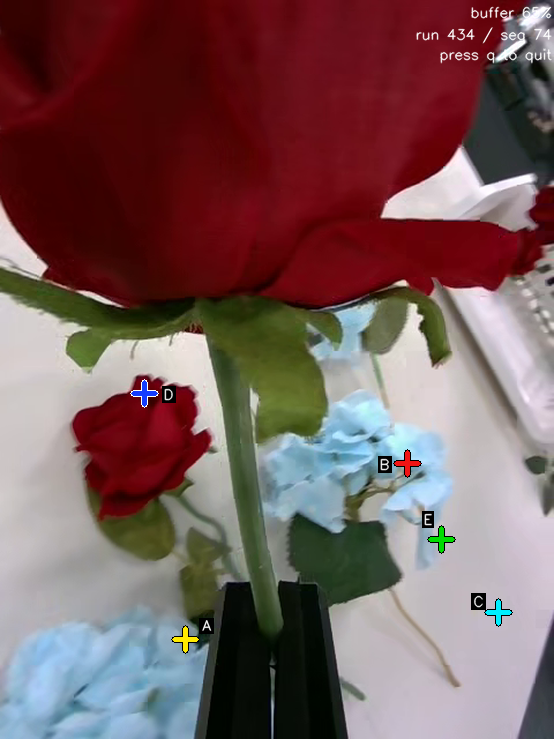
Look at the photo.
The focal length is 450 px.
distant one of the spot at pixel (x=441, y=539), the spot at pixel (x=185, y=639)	spot at pixel (x=441, y=539)
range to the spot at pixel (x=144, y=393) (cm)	29
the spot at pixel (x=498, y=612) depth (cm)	51
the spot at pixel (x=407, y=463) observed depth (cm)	35
